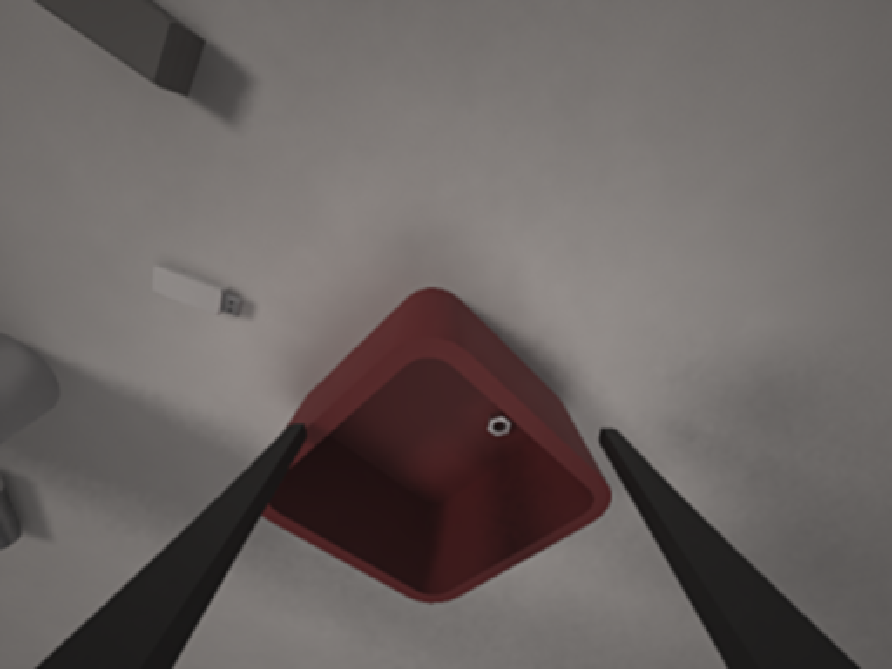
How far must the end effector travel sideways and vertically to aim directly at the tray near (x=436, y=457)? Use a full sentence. Getting the TCP in line with the tray near (x=436, y=457) takes 0.008m to the left and 0.058m down.
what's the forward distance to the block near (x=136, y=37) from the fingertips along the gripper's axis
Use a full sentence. Looking down the gripper's axis, the fingertips are behind the block near (x=136, y=37) by 0.032m.
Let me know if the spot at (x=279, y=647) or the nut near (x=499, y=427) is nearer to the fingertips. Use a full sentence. Between the spot at (x=279, y=647) and the nut near (x=499, y=427), the closer to the fingers is the nut near (x=499, y=427).
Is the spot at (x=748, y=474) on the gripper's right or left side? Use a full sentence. To grasp the spot at (x=748, y=474), the jaws have to slide right.
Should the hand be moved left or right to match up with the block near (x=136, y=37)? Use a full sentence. In the photo, the block near (x=136, y=37) is found to the left of the gripper.
